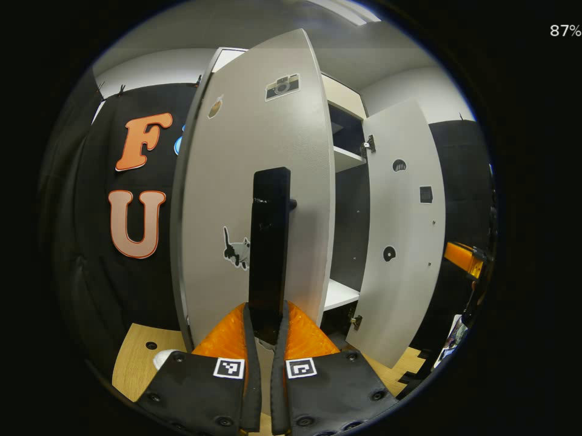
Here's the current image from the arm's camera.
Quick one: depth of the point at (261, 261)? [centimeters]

Approximately 11.0 cm

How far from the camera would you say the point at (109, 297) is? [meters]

Approximately 0.255 m

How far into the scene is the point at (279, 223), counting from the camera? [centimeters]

Approximately 11.1 cm

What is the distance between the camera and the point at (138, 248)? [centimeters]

Approximately 29.1 cm

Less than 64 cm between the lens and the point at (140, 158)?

Yep

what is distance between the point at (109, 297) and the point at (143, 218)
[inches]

Approximately 9.8 in

